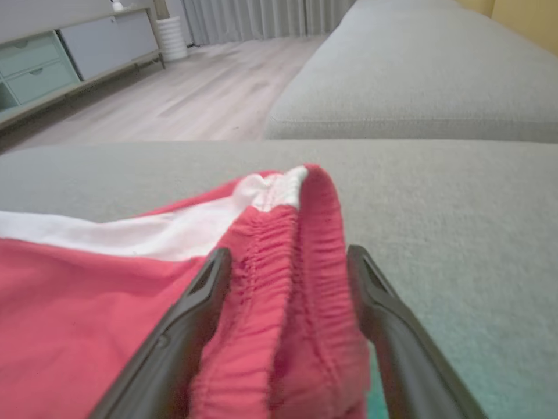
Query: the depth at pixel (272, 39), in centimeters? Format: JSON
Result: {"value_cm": 327}
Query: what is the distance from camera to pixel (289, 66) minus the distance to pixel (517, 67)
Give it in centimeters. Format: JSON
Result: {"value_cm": 173}
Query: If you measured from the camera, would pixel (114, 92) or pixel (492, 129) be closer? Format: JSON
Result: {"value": "pixel (492, 129)"}
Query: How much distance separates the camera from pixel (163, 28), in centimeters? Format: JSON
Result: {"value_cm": 279}
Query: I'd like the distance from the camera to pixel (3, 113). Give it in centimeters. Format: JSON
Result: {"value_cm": 162}
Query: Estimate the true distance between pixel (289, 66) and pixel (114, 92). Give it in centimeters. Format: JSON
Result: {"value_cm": 138}
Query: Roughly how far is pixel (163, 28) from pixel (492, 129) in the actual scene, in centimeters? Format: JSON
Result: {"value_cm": 319}
